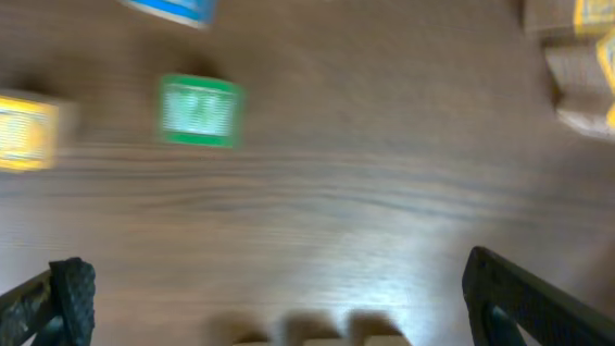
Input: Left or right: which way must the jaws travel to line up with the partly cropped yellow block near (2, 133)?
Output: Left.
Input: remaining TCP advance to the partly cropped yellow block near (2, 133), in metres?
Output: 0.068 m.
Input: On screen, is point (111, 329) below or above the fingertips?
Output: Below.
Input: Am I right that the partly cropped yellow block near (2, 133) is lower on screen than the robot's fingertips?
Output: No.
